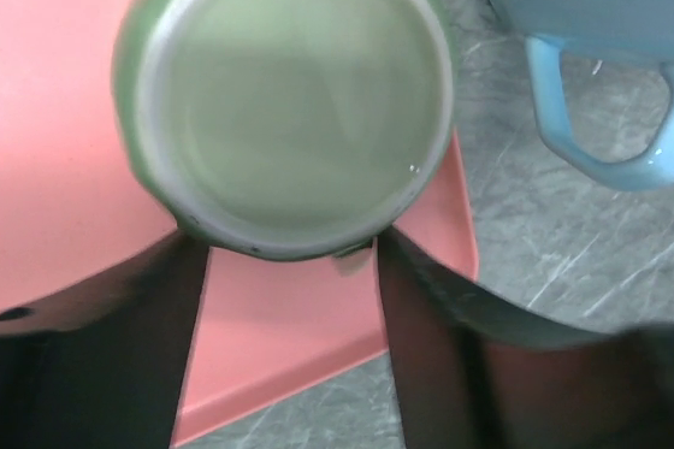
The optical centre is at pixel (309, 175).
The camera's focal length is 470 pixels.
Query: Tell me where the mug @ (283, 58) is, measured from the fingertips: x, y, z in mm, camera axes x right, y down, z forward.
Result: (0, -42, -51)
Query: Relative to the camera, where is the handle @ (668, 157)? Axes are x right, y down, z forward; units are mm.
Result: (95, -5, 124)
